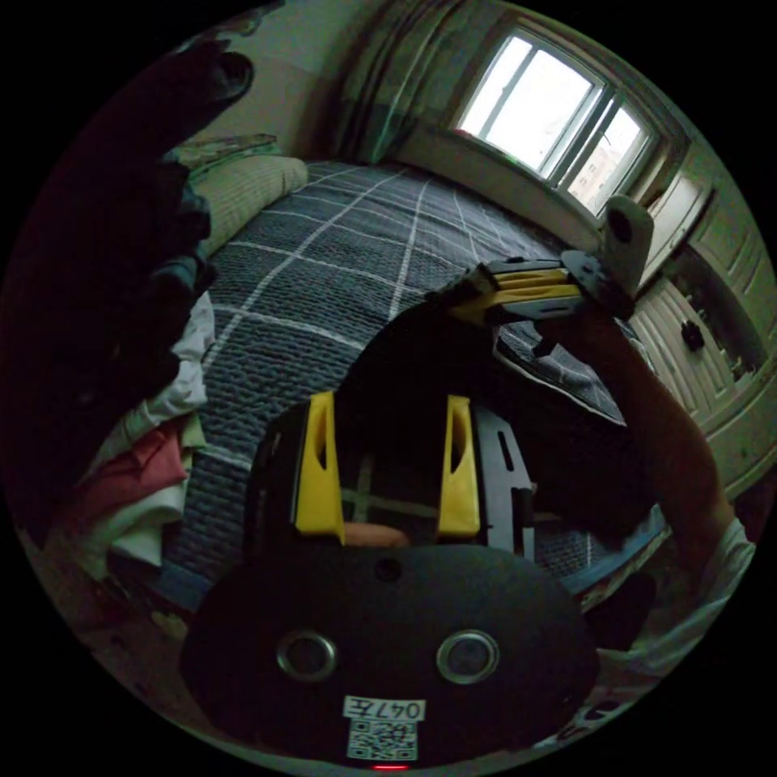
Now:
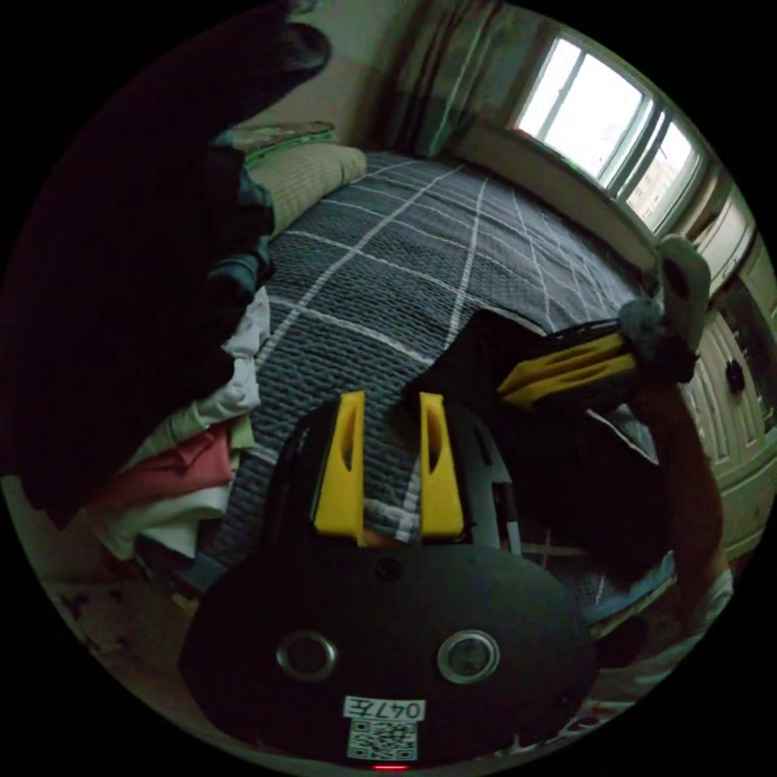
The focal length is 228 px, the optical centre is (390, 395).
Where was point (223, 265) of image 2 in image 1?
[165, 266]
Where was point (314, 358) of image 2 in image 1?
[257, 356]
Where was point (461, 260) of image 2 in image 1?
[399, 255]
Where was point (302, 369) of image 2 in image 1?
[246, 368]
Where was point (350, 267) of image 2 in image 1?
[290, 270]
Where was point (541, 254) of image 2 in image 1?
[480, 246]
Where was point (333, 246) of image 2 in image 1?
[274, 253]
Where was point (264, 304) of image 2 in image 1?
[208, 311]
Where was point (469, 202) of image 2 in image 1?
[409, 203]
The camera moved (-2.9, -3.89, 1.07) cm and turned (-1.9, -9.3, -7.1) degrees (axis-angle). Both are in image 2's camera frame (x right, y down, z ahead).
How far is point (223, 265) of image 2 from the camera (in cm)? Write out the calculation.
Same point in image 1: (165, 266)
Lens distortion: too large to triangulate
Estimated depth ≈ 14.2 cm
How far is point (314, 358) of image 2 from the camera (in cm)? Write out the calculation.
Same point in image 1: (257, 356)
Lens distortion: too large to triangulate
Estimated depth ≈ 36.3 cm
